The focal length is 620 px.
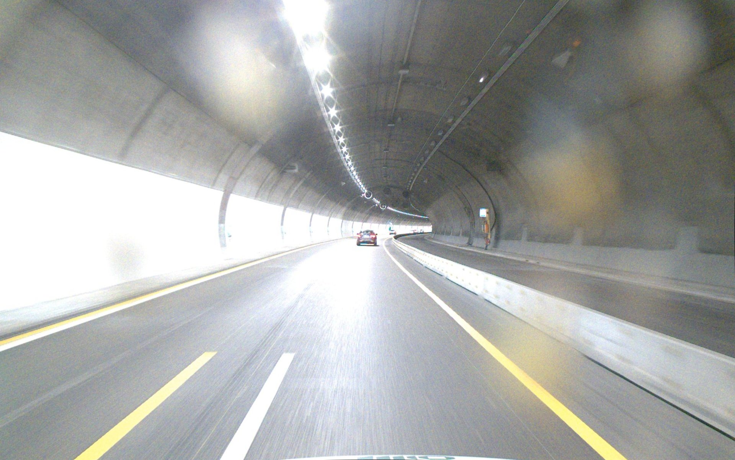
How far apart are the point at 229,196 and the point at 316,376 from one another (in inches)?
945

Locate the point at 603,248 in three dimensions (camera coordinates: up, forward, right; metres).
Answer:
(-0.87, 25.98, 9.68)

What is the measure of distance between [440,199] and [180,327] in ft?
229

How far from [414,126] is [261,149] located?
14.2 m

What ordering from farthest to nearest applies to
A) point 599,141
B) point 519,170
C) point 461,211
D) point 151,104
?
1. point 461,211
2. point 519,170
3. point 599,141
4. point 151,104

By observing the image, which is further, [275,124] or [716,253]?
[275,124]

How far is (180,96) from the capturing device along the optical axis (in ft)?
56.8

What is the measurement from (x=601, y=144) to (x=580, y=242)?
20.9ft

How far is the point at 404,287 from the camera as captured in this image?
53.3 ft

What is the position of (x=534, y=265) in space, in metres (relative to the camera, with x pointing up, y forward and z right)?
(-1.66, 27.32, 7.13)

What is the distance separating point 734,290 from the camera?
15.5 meters

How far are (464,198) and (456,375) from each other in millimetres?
54443

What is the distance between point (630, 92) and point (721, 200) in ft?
13.6

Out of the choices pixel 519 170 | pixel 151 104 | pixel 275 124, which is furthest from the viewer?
pixel 519 170

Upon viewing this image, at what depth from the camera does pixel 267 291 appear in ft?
49.4

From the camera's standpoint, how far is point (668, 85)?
684 inches

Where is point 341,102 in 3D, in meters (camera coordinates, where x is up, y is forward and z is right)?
(5.99, 31.37, -1.64)

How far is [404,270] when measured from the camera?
23341 mm

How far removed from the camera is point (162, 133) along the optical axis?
17763 millimetres

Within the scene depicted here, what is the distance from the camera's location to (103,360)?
23.5 ft

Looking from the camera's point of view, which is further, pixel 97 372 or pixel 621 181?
pixel 621 181

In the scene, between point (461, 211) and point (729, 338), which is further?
point (461, 211)

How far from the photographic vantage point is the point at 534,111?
26.6m
